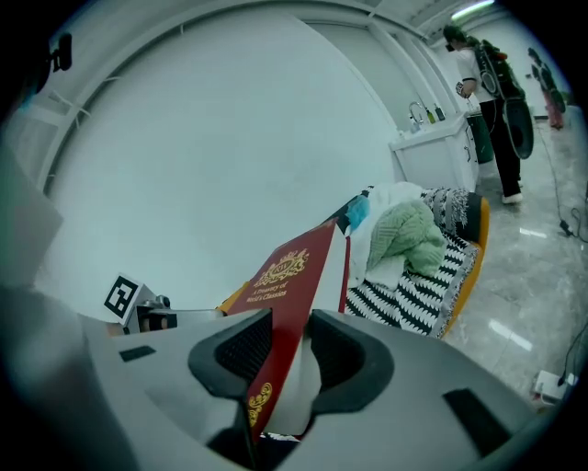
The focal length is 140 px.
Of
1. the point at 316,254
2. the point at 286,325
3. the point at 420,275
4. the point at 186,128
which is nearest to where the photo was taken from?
the point at 286,325

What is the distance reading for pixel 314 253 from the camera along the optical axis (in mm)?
149

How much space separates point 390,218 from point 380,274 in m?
0.23

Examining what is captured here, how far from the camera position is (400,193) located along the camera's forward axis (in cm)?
61.9

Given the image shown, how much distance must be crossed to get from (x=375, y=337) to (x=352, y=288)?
2.026ft

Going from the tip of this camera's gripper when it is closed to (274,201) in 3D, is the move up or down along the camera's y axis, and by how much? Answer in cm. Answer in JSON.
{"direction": "up", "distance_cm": 24.4}

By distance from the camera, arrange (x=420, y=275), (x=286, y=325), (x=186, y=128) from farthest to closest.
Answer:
(x=186, y=128) → (x=420, y=275) → (x=286, y=325)

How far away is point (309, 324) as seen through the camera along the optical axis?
97 mm

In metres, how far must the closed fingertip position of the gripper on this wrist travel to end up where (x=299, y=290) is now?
0.02

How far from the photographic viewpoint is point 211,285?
0.70 m

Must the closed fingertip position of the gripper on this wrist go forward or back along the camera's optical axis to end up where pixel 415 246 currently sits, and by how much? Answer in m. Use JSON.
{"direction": "forward", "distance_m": 0.302}

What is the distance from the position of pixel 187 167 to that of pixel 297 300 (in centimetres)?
82.5

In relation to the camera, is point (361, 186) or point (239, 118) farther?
point (361, 186)

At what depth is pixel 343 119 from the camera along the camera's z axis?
2.278 feet

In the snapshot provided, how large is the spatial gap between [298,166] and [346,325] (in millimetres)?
767

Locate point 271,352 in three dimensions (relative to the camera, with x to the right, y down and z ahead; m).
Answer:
(-0.018, 0.088, 0.089)

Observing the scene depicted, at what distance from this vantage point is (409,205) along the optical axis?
42.1 cm

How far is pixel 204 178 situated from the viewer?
0.60 meters

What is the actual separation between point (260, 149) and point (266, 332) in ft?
2.56

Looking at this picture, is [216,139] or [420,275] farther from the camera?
[216,139]

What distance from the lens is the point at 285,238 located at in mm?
753

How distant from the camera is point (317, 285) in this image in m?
0.12

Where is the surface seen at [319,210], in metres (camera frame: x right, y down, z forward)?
(0.138, -0.160, 0.765)

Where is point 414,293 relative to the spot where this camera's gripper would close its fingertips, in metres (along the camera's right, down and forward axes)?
(0.429, 0.141, 0.273)

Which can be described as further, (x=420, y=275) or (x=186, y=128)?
(x=186, y=128)

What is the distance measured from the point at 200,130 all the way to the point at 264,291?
0.88 metres

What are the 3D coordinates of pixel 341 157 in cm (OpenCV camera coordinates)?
(27.8, -48.3, 73.9)
